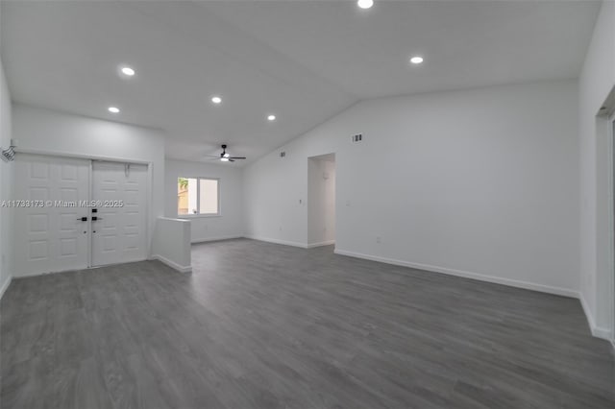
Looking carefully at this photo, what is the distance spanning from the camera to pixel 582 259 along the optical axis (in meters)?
3.29

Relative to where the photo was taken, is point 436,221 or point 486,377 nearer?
point 486,377

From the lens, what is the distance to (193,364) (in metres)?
2.02

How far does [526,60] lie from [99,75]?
5873 mm

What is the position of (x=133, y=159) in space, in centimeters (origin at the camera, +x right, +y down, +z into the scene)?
(-367, -94, 538)

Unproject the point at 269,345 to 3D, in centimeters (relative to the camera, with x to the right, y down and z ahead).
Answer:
(-34, 126, 230)

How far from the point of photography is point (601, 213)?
2.53 m

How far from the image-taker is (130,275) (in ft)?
14.7

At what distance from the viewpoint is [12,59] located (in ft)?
10.9

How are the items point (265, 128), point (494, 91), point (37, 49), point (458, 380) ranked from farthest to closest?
point (265, 128) > point (494, 91) > point (37, 49) > point (458, 380)

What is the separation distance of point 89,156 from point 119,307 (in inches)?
132

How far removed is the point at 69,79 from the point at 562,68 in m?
6.87

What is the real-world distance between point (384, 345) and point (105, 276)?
4745 mm

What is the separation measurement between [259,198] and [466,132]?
6.21 m

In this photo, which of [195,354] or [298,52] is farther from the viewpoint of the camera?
[298,52]

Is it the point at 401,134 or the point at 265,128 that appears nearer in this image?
the point at 401,134

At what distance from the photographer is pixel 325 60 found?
3.89 m

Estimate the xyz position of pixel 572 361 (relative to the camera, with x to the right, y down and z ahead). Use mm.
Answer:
(2151, 1277, 2078)

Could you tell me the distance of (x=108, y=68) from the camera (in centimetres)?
368

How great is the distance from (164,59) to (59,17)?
43.3 inches

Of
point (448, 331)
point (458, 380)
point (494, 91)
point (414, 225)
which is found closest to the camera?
point (458, 380)

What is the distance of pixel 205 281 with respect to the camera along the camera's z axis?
162 inches

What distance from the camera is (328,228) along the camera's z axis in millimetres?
7770
